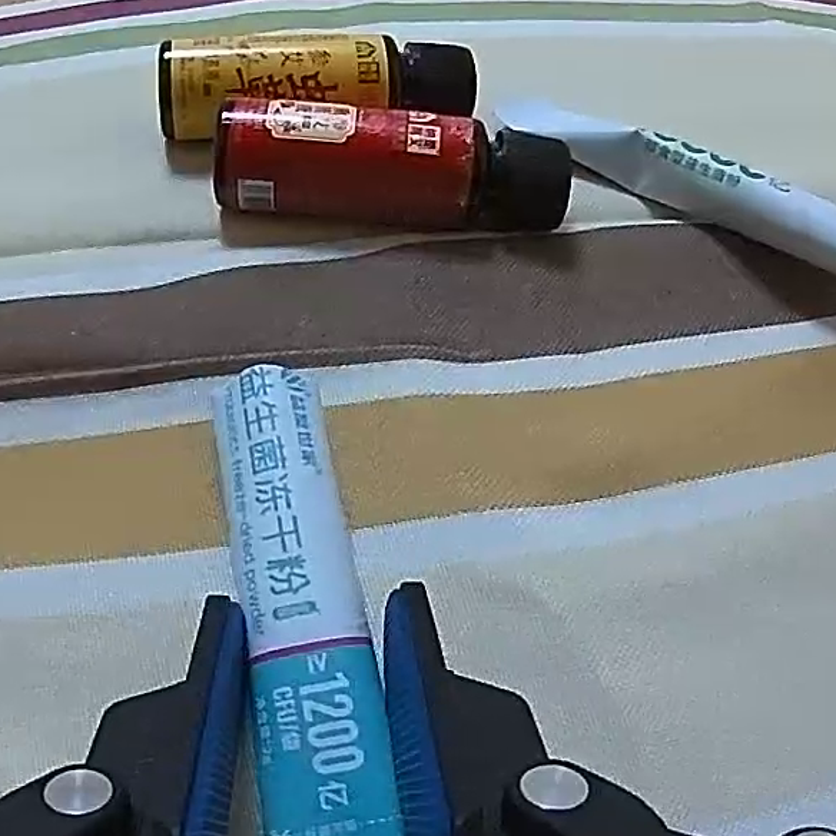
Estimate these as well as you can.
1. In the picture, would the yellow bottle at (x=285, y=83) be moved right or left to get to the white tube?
right
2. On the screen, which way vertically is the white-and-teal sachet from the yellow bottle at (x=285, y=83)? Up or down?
down
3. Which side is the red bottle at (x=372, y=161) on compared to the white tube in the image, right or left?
left
